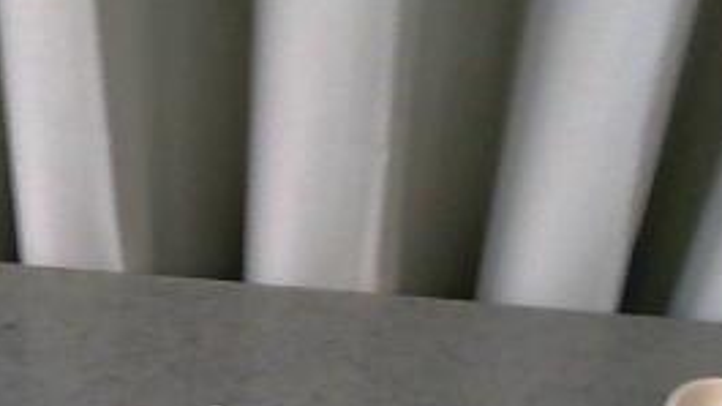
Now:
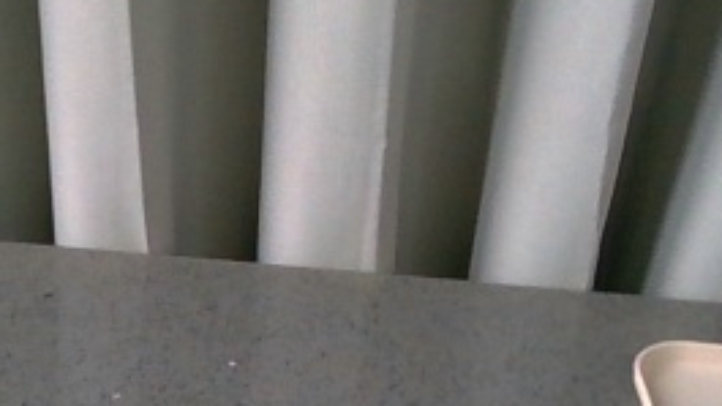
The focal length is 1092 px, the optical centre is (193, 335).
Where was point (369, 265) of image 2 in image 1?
[369, 285]
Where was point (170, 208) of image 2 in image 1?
[146, 222]
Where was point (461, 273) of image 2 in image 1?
[470, 291]
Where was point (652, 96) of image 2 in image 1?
[687, 98]
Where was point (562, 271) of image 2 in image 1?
[585, 289]
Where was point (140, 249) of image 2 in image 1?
[114, 267]
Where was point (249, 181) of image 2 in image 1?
[234, 190]
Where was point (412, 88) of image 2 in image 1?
[417, 91]
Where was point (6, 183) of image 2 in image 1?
out of view
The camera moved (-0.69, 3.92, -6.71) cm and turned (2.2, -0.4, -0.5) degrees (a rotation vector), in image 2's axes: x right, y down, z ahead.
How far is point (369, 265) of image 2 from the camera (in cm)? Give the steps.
Match in image 1: (369, 285)
Lens distortion: small
Corrected for the turn = (369, 285) rotated by (-2.2, 0.4, 0.5) degrees = (377, 329)
Shift in y = 329 - 265 = 64 px
Pixels from centre = 329 - 335 = -6 px
Depth = (focal length * move down - pixels from centre * move ahead) / shift = (1092 * 3.92 - (-6) * (-6.71)) / 64 = (4280.64 - 40.26) / 64 = 4240.38 / 64 = 66.3 cm
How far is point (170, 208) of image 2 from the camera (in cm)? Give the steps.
Match in image 1: (146, 222)
Lens distortion: small
Corrected for the turn = (146, 222) rotated by (-2.2, 0.4, 0.5) degrees = (155, 264)
Shift in y = 264 - 208 = 56 px
Pixels from centre = 264 - 335 = -71 px
Depth = (focal length * move down - pixels from centre * move ahead) / shift = (1092 * 3.92 - (-71) * (-6.71)) / 56 = (4280.64 - 476.41) / 56 = 3804.23 / 56 = 67.9 cm
